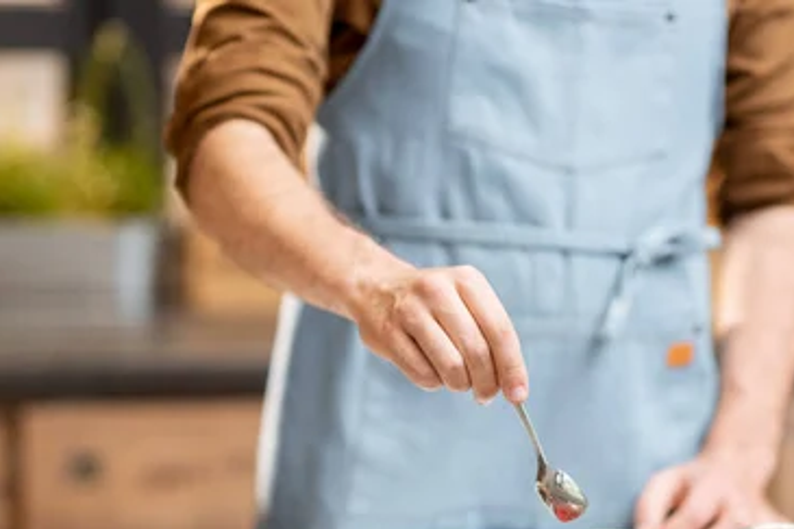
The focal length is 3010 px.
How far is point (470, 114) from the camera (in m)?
2.471
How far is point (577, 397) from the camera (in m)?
2.521
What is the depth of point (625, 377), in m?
2.537
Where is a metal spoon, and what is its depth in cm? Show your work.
Position in the image: (555, 480)
Edges: (516, 406), (575, 519)
Span in the image = √((575 - 516)² + (519 - 406)²) = 127 px
Real span ≈ 8.6 cm
Depth = focal length · real span / span in the image = 3010 · 8.6 / 127 = 203.8 cm
